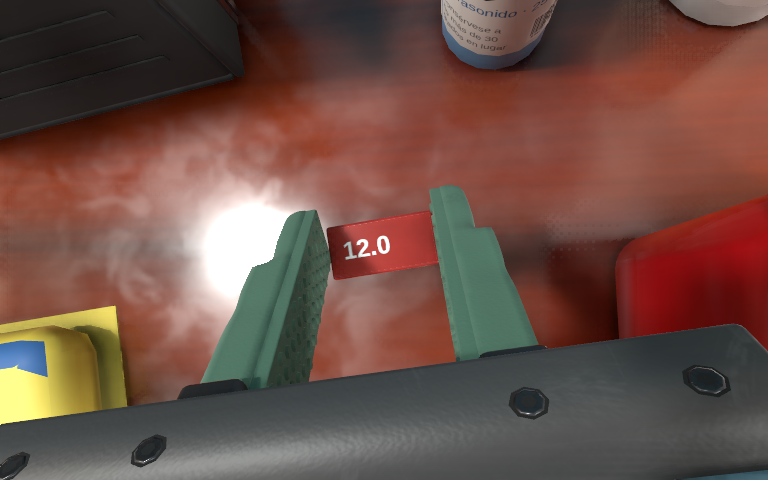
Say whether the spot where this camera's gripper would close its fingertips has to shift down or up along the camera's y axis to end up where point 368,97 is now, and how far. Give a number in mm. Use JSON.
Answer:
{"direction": "up", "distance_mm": 76}

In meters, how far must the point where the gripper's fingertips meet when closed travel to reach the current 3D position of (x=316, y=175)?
0.122

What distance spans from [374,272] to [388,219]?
0.018 m

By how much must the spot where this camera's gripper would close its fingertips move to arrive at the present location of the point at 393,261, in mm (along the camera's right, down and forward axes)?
(5, 12, 0)

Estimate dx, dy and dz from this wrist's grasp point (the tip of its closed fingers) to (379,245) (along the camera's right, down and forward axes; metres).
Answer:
(0.000, 0.007, 0.001)

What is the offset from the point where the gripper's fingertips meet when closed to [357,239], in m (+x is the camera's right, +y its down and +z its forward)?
(-0.007, 0.005, 0.002)

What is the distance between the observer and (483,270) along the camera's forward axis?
0.103 m

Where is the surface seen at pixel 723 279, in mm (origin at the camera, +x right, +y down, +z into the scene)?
(99, 12, 136)

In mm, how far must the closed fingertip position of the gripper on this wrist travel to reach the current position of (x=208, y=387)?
81

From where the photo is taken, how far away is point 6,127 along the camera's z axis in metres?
0.273

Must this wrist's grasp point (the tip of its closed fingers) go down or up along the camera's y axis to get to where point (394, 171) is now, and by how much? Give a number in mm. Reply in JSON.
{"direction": "up", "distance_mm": 33}

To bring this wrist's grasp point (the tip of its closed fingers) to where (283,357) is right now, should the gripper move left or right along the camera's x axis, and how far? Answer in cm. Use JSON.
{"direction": "left", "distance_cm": 1.9}

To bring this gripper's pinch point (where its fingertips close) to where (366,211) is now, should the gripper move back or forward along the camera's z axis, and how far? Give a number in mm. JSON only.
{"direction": "forward", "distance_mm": 106}

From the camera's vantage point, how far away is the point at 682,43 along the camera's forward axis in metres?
0.244

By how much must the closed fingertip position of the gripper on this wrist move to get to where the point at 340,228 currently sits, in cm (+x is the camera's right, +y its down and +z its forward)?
(-1.3, 0.1, 0.3)

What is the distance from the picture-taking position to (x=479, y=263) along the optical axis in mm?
105

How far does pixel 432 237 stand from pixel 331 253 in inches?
1.34

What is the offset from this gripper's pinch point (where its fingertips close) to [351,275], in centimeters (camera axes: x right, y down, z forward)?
(-0.9, 1.7, 0.2)

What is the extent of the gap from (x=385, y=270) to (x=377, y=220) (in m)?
0.017

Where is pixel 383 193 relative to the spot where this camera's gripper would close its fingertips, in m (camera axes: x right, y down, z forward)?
(0.002, -0.021, 0.106)
